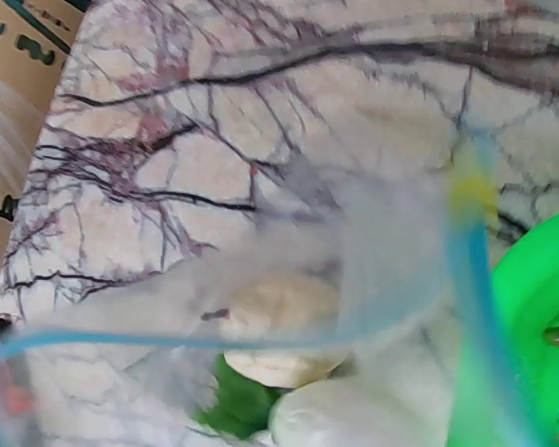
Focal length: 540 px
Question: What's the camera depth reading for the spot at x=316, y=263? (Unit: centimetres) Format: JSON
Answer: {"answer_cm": 34.6}

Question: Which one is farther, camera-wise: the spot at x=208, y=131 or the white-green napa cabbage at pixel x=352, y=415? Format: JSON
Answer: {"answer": "spot at x=208, y=131"}

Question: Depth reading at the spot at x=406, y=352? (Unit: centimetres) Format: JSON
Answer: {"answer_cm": 30.4}

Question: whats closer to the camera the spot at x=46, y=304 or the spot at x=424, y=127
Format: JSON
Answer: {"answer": "spot at x=424, y=127"}

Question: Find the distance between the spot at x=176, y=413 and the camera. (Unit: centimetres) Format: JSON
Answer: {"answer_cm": 37.3}

